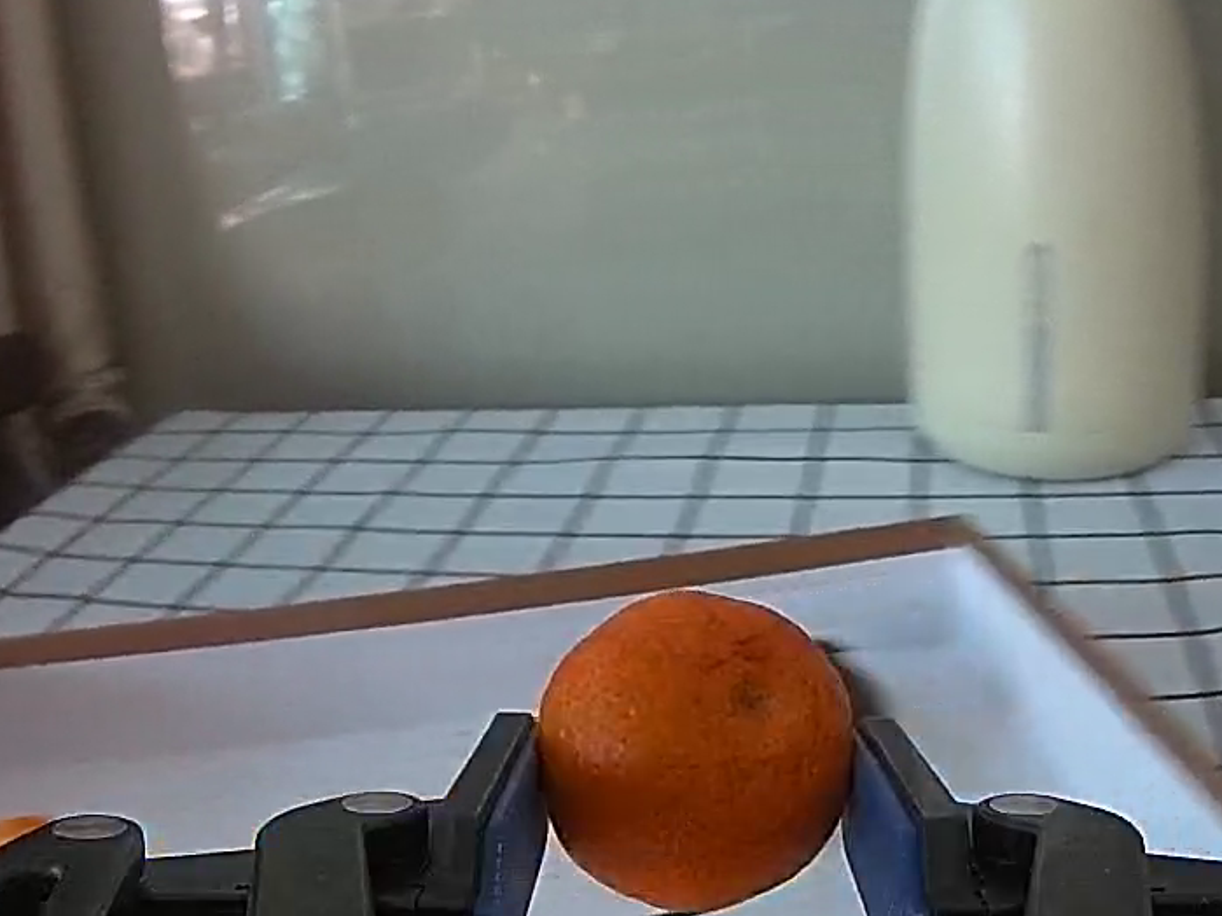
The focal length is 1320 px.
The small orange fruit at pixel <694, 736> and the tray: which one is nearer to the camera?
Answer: small orange fruit
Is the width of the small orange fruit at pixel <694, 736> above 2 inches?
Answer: No
